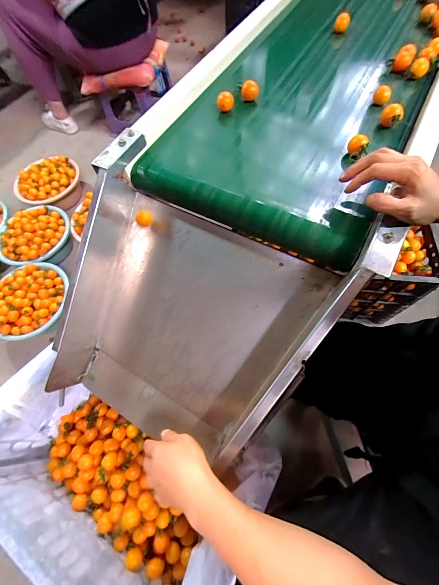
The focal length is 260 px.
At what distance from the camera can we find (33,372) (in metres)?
0.507

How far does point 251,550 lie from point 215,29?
108.48 inches

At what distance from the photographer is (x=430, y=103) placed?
450 millimetres

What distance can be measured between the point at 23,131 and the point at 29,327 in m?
1.186

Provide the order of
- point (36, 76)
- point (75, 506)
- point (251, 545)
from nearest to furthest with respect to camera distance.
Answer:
point (251, 545)
point (75, 506)
point (36, 76)

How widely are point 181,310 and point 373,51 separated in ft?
2.489

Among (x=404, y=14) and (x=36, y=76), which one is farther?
(x=36, y=76)

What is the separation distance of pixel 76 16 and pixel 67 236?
0.735m

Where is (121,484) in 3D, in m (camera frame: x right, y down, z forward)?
(-0.203, 0.400, 0.526)

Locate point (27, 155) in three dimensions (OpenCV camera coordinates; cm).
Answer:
(-94.0, -67.4, 126.9)

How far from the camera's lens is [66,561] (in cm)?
41.7

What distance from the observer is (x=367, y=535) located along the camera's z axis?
11.58 inches

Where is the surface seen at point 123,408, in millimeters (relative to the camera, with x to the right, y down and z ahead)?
(-177, 214, 469)

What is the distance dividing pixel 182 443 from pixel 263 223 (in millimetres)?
338

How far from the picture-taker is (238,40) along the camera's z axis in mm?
624

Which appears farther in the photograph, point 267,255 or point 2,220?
point 2,220

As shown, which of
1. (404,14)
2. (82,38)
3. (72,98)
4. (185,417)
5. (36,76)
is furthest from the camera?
(72,98)

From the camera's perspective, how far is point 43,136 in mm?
1285

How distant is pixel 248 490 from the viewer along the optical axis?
0.441 m

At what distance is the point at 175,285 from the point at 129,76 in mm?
1021

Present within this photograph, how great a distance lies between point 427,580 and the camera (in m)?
0.260

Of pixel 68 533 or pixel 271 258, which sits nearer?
pixel 271 258

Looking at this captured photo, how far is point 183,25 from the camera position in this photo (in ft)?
5.637
